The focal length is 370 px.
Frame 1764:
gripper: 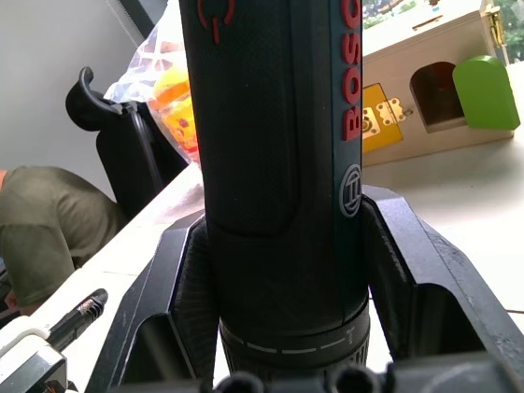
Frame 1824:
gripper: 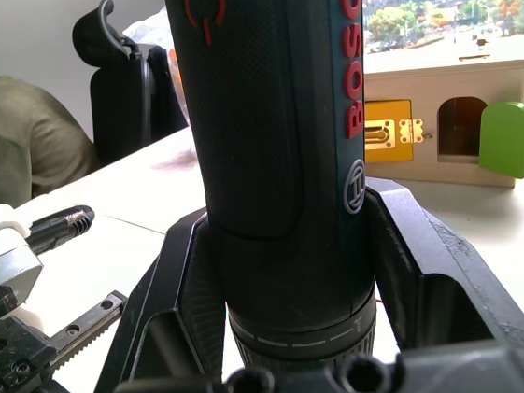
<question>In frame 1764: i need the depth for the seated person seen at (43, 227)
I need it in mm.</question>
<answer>823 mm</answer>
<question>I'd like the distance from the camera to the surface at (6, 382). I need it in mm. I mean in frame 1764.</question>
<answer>131 mm</answer>
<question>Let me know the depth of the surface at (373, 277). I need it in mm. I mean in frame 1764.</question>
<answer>78 mm</answer>
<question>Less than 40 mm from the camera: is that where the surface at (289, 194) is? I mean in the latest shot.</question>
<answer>no</answer>
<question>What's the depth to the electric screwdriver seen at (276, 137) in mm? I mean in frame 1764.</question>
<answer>64 mm</answer>
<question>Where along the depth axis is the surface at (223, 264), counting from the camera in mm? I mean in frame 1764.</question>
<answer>78 mm</answer>
